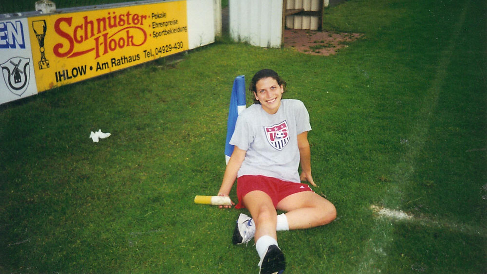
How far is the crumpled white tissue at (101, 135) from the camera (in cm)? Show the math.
Edges: (92, 141), (110, 133)
True size across the line of sight ~ 28.2 cm
Size in pixels = sqrt((110 - 92)**2 + (141 - 133)**2) = 20 px
Focal length ~ 420 px
Distance from the camera = focal length * true size / size in pixels = 420 * 28.2 / 20 = 592.2 cm
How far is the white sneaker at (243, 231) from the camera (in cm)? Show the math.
Edges: (246, 214), (238, 244)
True size across the line of sight ~ 27.7 cm
Size in pixels = sqrt((246 - 238)**2 + (244 - 214)**2) = 31 px
Distance from the camera = focal length * true size / size in pixels = 420 * 27.7 / 31 = 375.3 cm
